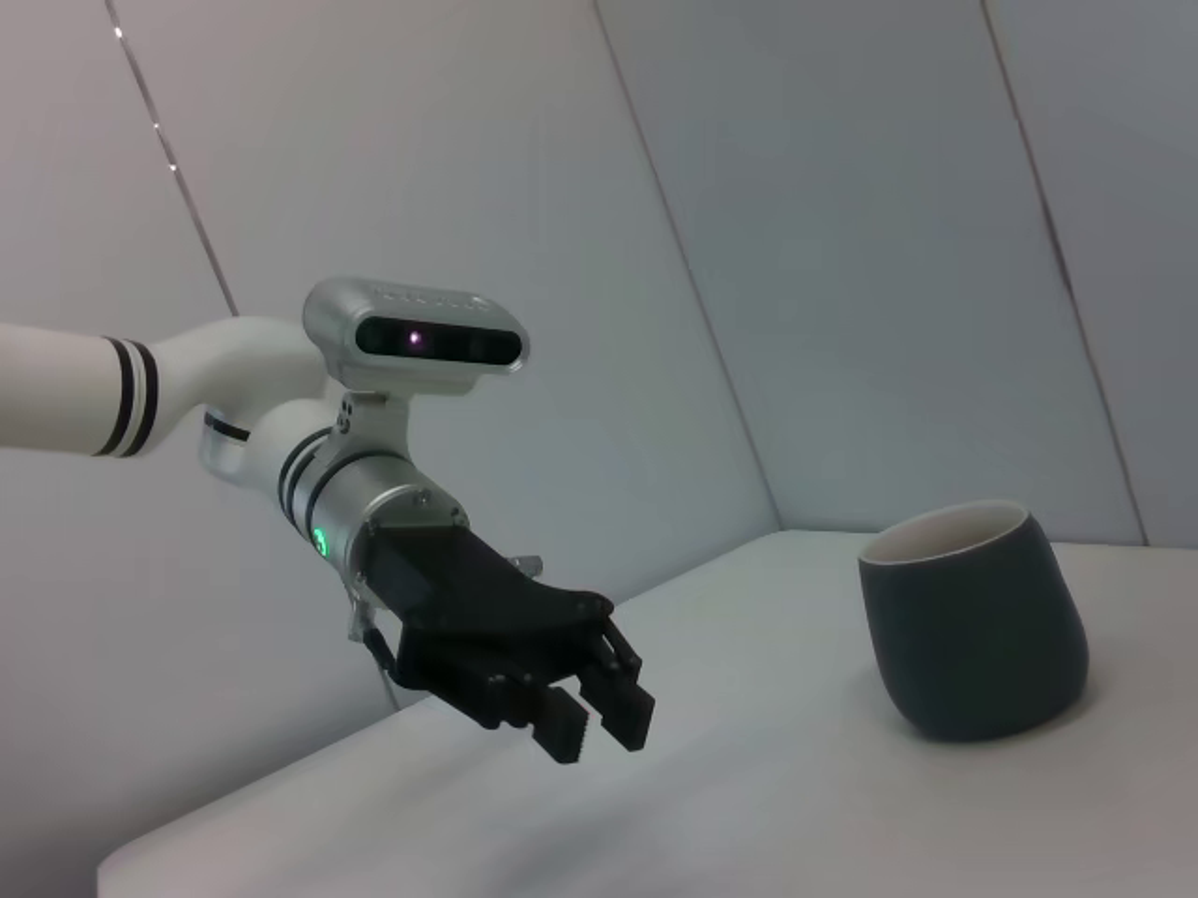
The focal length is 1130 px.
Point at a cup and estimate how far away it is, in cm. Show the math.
Position in the image: (974, 620)
Edge pixels: (875, 650), (1070, 595)
Apparent span = sqrt((1070 - 875)^2 + (650 - 595)^2) = 203 px
Real span: about 8.9 cm
Distance from the camera = focal length * real span / apparent span = 1130 * 8.9 / 203 = 49.5 cm
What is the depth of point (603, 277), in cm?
96.6
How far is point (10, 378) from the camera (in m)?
0.485
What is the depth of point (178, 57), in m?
0.830
